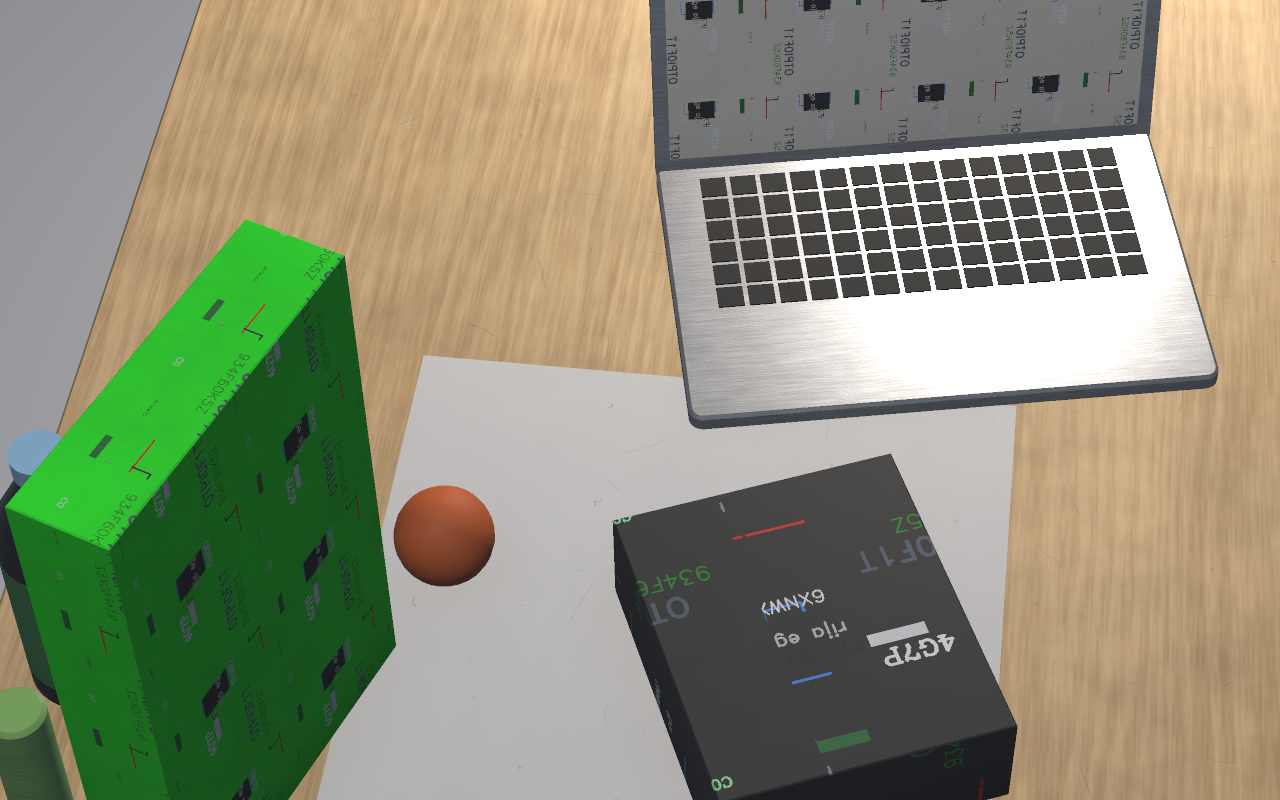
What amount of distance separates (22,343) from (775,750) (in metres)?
1.550

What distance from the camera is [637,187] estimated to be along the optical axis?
1890 mm

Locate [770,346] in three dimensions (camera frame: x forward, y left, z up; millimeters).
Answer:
(1781, -78, 32)

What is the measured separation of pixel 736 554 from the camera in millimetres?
1611

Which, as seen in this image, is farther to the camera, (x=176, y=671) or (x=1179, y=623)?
(x=1179, y=623)

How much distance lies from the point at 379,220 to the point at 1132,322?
0.473 metres

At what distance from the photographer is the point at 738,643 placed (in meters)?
1.571

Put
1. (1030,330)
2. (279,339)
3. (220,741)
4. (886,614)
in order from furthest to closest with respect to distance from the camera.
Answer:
(1030,330)
(886,614)
(220,741)
(279,339)

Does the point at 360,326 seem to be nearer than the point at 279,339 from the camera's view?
No

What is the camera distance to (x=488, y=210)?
1879mm

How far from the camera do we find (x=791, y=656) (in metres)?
1.565

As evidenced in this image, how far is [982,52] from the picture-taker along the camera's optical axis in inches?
72.70

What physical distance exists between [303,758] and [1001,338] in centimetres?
49.7

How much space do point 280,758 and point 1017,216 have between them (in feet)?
1.953

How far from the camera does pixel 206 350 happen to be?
4.525ft

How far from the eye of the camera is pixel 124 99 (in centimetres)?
313.1

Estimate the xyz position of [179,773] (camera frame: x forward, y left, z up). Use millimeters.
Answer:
(1449, 224, -182)

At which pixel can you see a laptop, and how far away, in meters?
(916, 207), 1.856 meters
